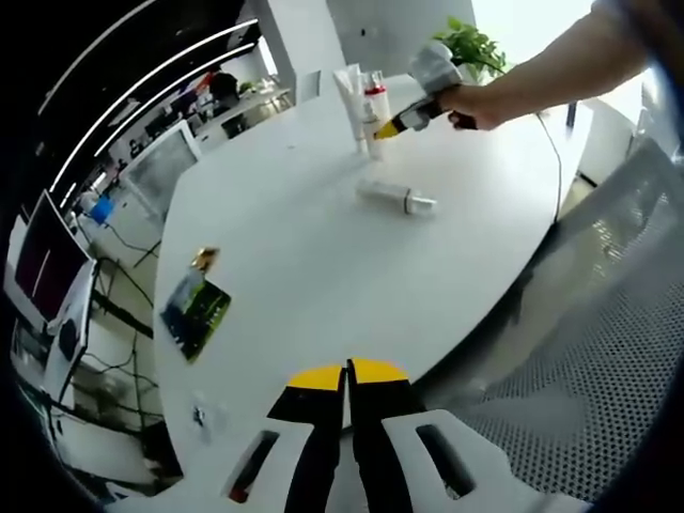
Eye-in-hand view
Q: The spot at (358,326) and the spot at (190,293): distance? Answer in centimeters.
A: Roughly 27.6 cm in a straight line.
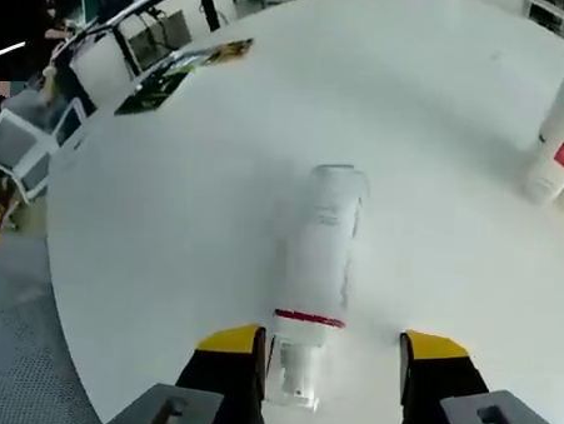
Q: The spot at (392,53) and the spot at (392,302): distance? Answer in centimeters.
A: Roughly 27.7 cm in a straight line.
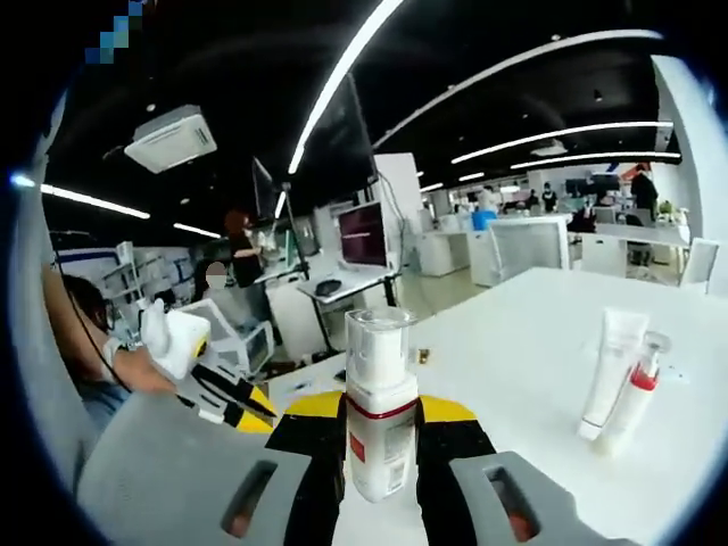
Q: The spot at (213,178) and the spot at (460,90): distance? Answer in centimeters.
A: Roughly 399.2 cm in a straight line.
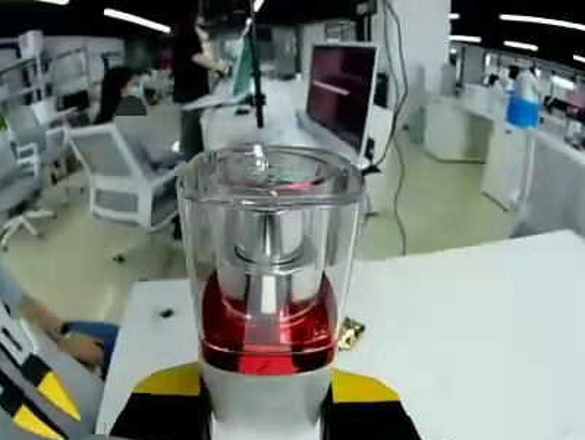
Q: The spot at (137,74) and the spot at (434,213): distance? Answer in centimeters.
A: Roughly 223.8 cm in a straight line.
